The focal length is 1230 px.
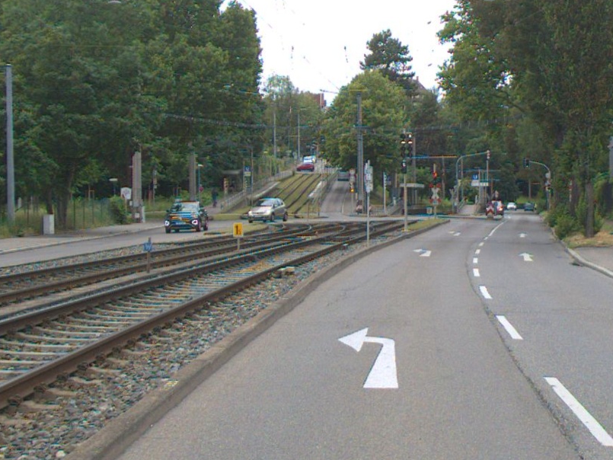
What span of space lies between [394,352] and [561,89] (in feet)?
104

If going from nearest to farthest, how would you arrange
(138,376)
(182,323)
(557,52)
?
(138,376) < (182,323) < (557,52)

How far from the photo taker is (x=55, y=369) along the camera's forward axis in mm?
10637

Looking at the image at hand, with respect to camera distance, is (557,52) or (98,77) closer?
(557,52)

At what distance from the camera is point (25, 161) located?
201ft

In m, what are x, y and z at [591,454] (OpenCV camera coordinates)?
(1.72, 1.29, 7.35)

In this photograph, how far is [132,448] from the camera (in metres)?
7.51

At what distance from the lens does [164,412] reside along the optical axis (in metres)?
8.66

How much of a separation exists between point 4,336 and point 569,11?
31.6m

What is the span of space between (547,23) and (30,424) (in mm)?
35902

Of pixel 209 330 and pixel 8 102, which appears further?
pixel 8 102

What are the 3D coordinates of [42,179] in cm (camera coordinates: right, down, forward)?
(-1289, -239, 6139)

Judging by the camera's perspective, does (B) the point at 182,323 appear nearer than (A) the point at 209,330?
No

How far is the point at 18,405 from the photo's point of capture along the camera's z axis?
30.9 feet

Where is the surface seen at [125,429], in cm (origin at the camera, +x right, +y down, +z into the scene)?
(-108, 114, 752)

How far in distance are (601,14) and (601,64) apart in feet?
5.35

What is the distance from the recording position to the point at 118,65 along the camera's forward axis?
215 ft

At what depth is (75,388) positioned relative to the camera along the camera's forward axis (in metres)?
10.3

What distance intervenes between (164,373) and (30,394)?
1.23m

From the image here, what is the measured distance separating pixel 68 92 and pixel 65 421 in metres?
56.9

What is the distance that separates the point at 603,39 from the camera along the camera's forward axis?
134ft

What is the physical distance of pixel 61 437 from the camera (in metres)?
7.82

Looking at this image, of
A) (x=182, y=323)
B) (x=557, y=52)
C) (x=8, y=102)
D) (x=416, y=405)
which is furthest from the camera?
(x=8, y=102)
